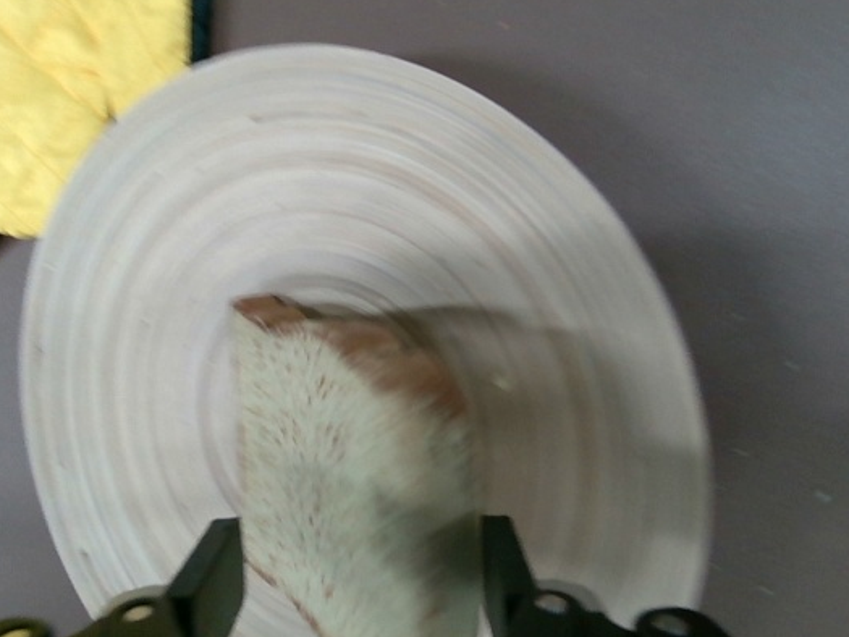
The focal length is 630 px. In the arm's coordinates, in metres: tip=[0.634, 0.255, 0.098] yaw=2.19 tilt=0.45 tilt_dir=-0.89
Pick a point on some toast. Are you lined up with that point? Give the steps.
Toast: at (358, 477)
Going straight down, the gripper lands at: (366, 538)
Offset right in the image ≈ -0.003 m
Offset up in the image ≈ 0.016 m
Image right, in the arm's axes = (cos(yaw), sin(yaw)) = (cos(2.19), sin(2.19)) = (-0.580, 0.814)
Image up, in the arm's axes = (-sin(yaw), cos(yaw)) = (-0.814, -0.580)
Move = offset right × image right + offset up × image up = -0.003 × (-0.580, 0.814) + 0.016 × (-0.814, -0.580) = (-0.011, -0.012) m
New position = tip + move = (0.634, 0.255) + (-0.011, -0.012) = (0.623, 0.243) m
Distance to move = √((-0.011)² + (-0.012)²) = 0.016 m
Lined up (within 0.02 m)? 0.016 < 0.02, so yes
